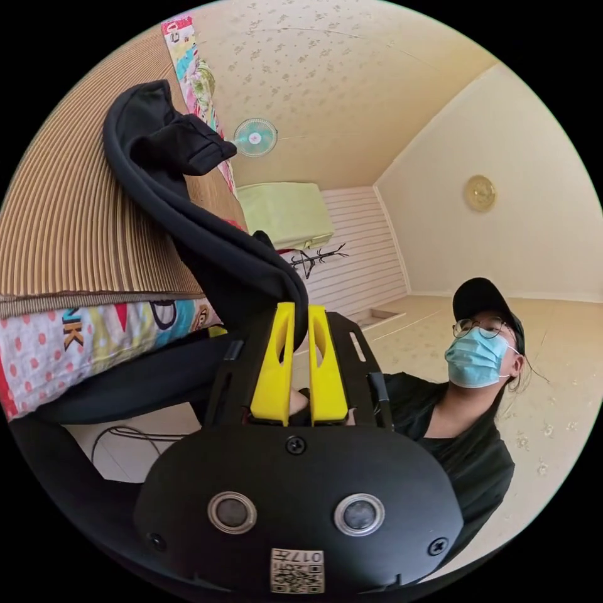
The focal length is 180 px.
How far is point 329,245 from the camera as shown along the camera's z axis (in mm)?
2600

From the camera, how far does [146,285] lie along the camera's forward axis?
0.209m

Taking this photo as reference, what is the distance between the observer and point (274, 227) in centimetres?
214.3

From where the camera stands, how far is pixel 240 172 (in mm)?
1623

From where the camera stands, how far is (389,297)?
9.191ft

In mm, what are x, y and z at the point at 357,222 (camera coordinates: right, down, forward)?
(852, -1395, 2612)

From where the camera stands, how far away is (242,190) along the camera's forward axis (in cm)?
194.8

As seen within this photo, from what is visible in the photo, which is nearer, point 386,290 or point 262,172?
point 262,172

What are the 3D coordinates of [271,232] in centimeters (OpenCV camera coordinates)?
(-42.9, -96.2, 212.6)

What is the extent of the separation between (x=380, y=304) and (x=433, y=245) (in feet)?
4.124

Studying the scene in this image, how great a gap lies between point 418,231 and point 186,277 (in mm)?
2904

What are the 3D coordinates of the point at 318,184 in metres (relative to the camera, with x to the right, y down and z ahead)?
(0.216, -1.873, 2.322)

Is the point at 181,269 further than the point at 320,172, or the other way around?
the point at 320,172

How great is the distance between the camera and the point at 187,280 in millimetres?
343

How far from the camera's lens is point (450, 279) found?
74.61 inches

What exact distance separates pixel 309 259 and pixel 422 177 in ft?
6.576

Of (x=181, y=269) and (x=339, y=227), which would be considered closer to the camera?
(x=181, y=269)

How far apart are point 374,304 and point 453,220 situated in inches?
68.48

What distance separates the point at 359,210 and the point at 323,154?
118.2 centimetres

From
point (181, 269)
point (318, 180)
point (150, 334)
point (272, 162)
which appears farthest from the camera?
point (318, 180)

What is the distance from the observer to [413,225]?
7.341ft

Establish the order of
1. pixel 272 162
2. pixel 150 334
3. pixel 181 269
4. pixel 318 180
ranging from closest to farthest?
pixel 150 334 → pixel 181 269 → pixel 272 162 → pixel 318 180

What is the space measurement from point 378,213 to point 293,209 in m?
1.525
